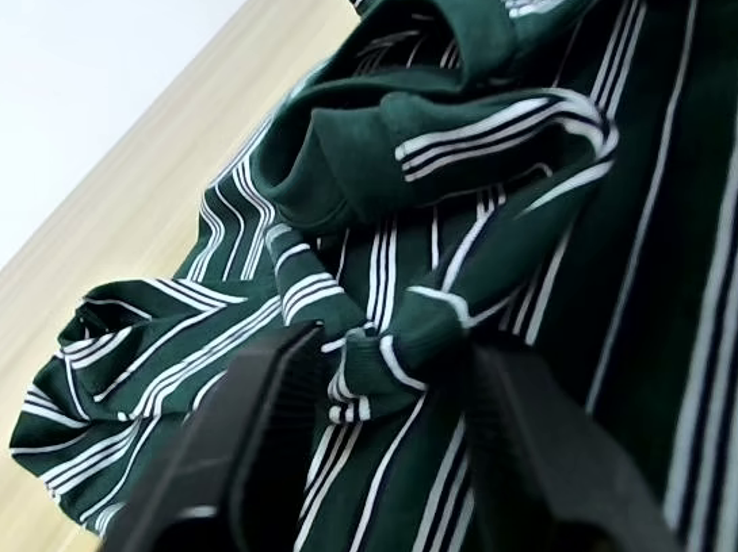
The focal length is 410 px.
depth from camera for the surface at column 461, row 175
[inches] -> 4.5
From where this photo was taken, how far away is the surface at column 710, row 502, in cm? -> 7.1
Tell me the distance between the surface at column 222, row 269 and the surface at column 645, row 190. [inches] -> 7.4
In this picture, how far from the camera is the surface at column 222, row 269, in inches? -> 8.6
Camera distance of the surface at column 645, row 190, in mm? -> 100
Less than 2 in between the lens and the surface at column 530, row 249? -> No
